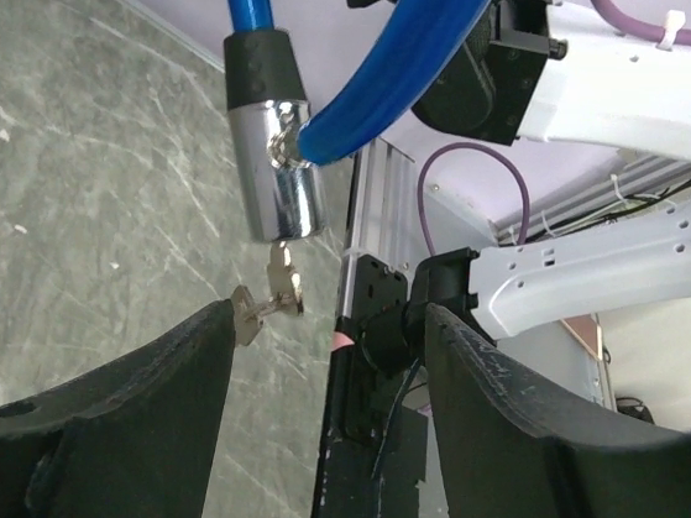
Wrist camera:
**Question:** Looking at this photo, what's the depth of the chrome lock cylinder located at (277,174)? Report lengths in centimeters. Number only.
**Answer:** 14.5

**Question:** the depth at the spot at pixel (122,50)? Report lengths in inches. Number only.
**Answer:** 19.2

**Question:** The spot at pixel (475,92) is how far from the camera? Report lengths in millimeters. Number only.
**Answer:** 252

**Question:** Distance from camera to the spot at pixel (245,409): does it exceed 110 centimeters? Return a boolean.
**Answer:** False

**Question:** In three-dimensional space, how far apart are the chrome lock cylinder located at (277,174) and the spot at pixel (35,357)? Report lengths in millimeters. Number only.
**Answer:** 289

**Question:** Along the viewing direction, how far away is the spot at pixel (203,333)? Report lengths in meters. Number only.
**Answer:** 0.117

